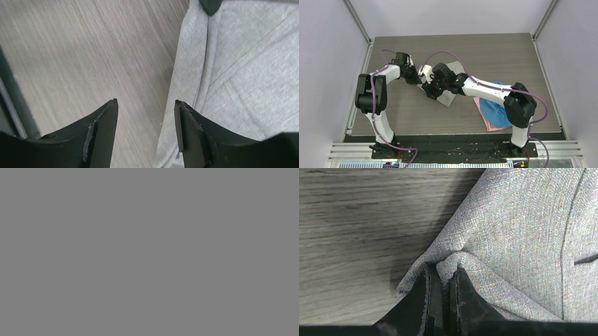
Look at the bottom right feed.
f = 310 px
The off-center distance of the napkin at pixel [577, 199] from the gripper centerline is 7.4 centimeters right.
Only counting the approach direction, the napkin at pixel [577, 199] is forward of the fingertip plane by 4.3 centimeters.
